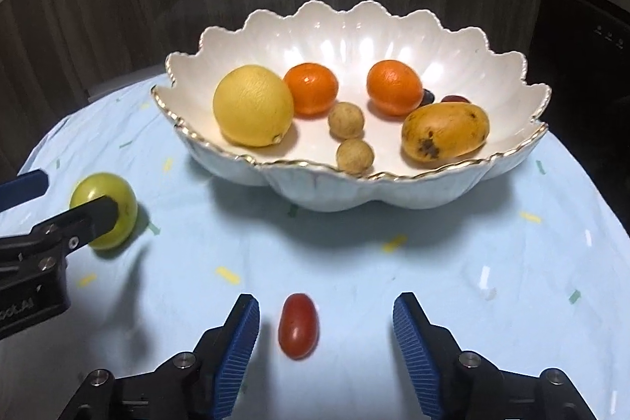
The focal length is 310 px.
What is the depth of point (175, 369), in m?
0.07
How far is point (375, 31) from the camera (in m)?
0.29
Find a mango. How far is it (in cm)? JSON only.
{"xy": [439, 132], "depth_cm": 17.3}
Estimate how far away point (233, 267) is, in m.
0.16
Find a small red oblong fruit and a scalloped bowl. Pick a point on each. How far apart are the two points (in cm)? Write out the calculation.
Small red oblong fruit: pixel (300, 317), depth ≈ 13.2 cm
Scalloped bowl: pixel (450, 61), depth ≈ 25.5 cm
Gap in the image plane ≈ 23.7 cm
Depth gap = 25.5 - 13.2 = 12.3 cm
Distance = √(gap in the image plane² + depth gap²) = √(23.7² + 12.3²) = 26.7 cm
